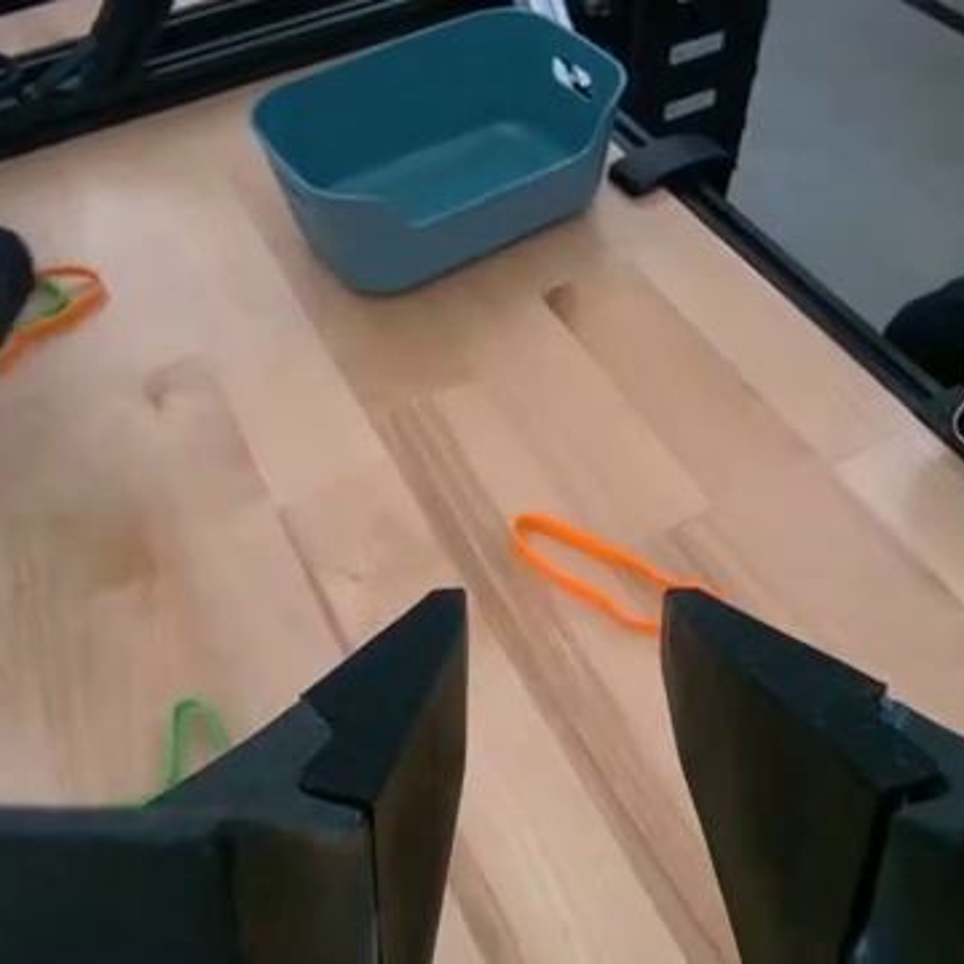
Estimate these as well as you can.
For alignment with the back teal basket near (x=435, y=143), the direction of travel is left.
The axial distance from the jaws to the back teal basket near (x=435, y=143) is 38 cm.
